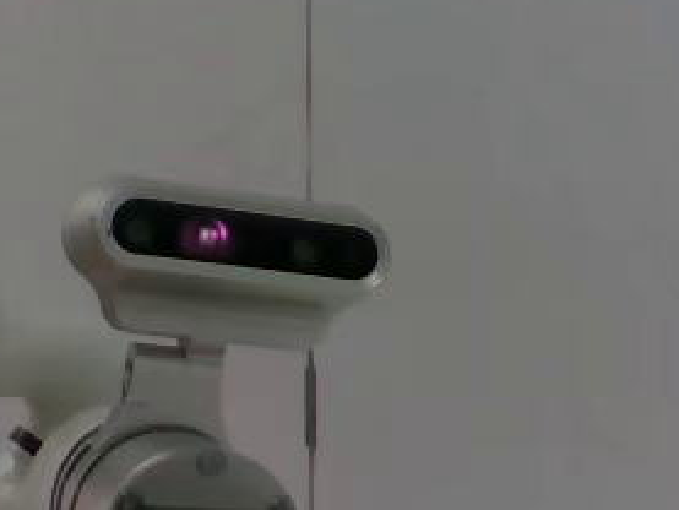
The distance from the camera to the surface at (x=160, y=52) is 740 millimeters.
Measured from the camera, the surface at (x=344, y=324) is 759 millimeters away.
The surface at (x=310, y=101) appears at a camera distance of 750 millimeters.
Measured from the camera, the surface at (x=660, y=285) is 783 millimeters away.
